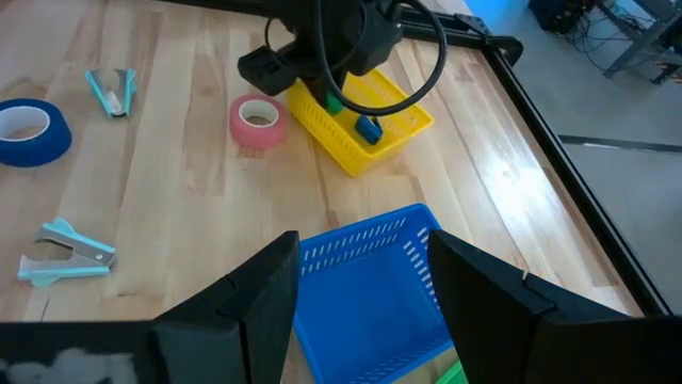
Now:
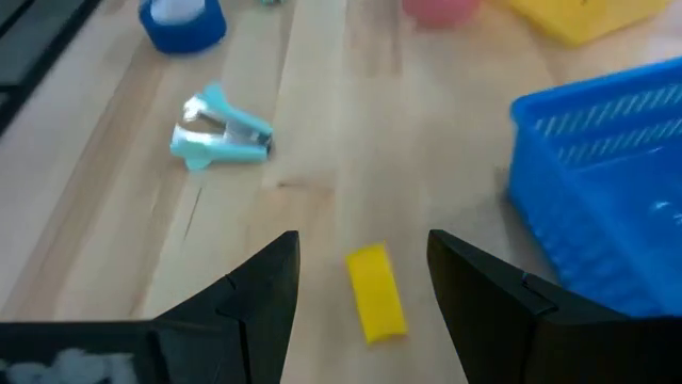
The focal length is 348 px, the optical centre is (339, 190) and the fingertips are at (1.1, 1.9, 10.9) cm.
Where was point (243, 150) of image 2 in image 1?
[88, 270]
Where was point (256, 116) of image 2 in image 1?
[100, 241]
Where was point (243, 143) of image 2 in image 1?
[88, 264]
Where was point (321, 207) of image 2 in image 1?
[153, 310]
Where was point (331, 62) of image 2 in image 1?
[168, 182]
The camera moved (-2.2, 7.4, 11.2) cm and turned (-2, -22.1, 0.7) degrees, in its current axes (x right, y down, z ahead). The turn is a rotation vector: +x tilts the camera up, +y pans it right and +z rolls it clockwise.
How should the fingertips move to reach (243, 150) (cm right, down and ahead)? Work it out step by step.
Match in image 1: (88, 270)
Lens distortion: small
Corrected for the turn = (88, 270) rotated by (2, 22.1, -0.7) degrees = (256, 247)
Disparity in y = 247 - 150 = 97 px
Pixels from centre = 247 - 190 = 57 px
Depth = (focal length * move down - pixels from centre * move ahead) / disparity = (348 * 7.4 - 57 * 11.2) / 97 = (2575.2 - 638.4) / 97 = 1936.8 / 97 = 20.0 cm
Right of the camera = (x - centre x) * depth / focal length = (243 - 339) * 20.0 / 348 = -5.5 cm
Down from the camera = (y - centre y) * depth / focal length = (150 - 190) * 20.0 / 348 = -2.3 cm
Offset = (right, down, depth) - fingertips = (-5.5, -2.3, 20.0) - (1.1, 1.9, 10.9) = (-6.6, -4.2, 9.1) cm
Between the fingers? no
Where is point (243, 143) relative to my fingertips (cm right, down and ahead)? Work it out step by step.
Match in image 1: (88, 264)
Lens distortion: small
Corrected for the turn = (88, 264) rotated by (2, 22.1, -0.7) degrees = (256, 242)
Disparity in y = 242 - 143 = 99 px
Pixels from centre = 242 - 190 = 52 px
Depth = (focal length * move down - pixels from centre * move ahead) / disparity = (348 * 7.4 - 52 * 11.2) / 99 = (2575.2 - 582.4) / 99 = 1992.8 / 99 = 20.1 cm
Right of the camera = (x - centre x) * depth / focal length = (243 - 339) * 20.1 / 348 = -5.5 cm
Down from the camera = (y - centre y) * depth / focal length = (143 - 190) * 20.1 / 348 = -2.7 cm
Offset = (right, down, depth) - fingertips = (-5.5, -2.7, 20.1) - (1.1, 1.9, 10.9) = (-6.6, -4.6, 9.2) cm
Between the fingers? no
